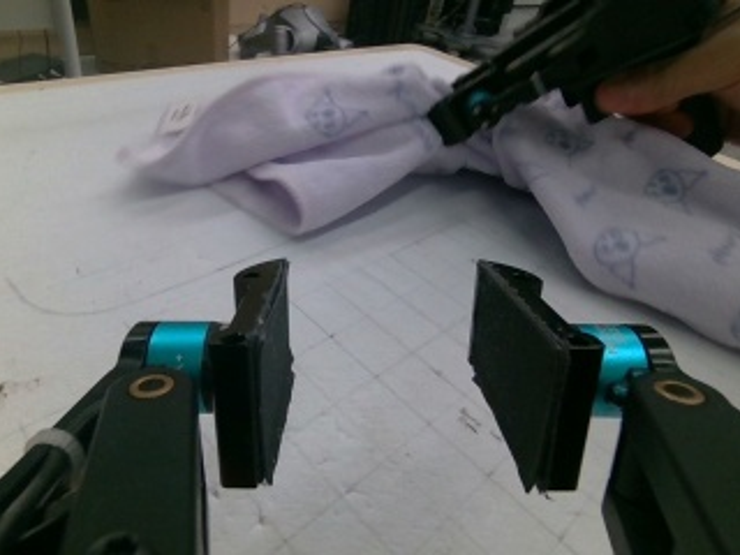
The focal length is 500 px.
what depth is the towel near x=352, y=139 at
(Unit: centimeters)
26.0
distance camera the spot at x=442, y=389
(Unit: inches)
6.9
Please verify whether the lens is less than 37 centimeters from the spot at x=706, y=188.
yes
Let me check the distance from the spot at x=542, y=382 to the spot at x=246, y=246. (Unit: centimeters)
16.6
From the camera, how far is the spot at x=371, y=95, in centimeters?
25.8
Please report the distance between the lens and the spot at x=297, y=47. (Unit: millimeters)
2296
